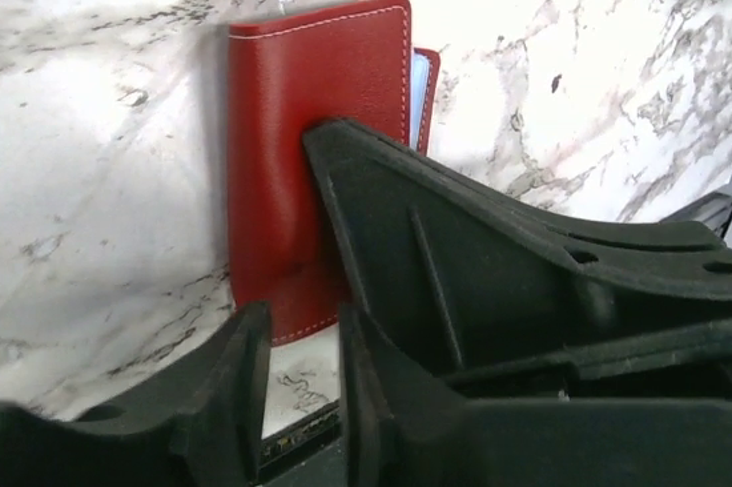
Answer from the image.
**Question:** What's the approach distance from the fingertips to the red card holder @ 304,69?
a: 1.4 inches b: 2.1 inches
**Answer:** b

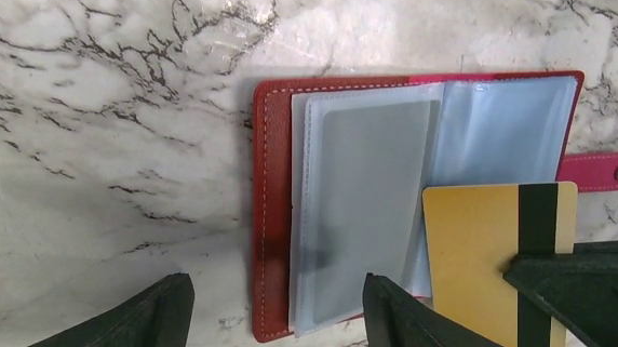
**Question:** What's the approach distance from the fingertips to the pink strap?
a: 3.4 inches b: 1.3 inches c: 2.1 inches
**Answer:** a

